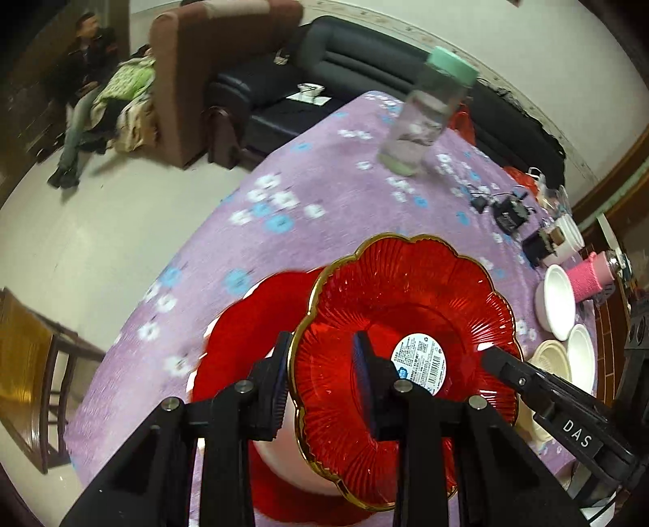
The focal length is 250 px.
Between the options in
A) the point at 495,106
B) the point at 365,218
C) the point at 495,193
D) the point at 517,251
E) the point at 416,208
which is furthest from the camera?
the point at 495,106

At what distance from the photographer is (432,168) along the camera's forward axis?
39.3 centimetres

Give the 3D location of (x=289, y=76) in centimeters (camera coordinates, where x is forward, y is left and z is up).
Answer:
(100.1, 18.1, 103.4)

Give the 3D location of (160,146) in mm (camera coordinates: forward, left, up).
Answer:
(1032, 909, 701)

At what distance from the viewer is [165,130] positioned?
926mm

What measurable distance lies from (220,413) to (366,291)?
10.3 cm

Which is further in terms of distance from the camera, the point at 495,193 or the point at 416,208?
the point at 495,193

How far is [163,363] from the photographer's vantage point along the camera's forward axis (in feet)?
0.537

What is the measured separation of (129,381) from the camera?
0.147 metres

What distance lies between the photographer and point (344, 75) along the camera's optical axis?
1.033 m

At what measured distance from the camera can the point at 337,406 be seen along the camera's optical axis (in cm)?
10.6

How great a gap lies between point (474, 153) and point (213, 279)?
0.625 m

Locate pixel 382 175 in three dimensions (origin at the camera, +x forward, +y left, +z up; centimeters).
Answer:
(33.8, -8.5, 14.3)

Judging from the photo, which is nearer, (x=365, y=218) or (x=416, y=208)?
(x=365, y=218)

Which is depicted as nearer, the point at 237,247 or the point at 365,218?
the point at 237,247

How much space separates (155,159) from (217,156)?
1.475ft

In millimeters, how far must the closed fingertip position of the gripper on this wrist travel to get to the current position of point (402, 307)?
60

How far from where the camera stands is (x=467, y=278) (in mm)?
161

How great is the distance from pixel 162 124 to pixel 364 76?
1087 mm

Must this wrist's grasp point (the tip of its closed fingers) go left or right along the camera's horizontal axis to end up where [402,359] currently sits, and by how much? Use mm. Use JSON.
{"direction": "right", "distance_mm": 47}

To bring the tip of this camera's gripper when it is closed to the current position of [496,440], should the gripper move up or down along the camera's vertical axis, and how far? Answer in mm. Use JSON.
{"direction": "down", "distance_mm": 17}

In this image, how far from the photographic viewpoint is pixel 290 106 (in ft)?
3.251

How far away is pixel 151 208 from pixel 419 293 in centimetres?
135.7

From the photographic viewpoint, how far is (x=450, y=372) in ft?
0.478

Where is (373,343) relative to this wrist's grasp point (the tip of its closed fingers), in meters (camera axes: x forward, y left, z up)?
(0.009, -0.029, -0.006)

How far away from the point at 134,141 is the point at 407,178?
59.50 inches

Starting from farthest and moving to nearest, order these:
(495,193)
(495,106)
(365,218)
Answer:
(495,106) > (495,193) > (365,218)
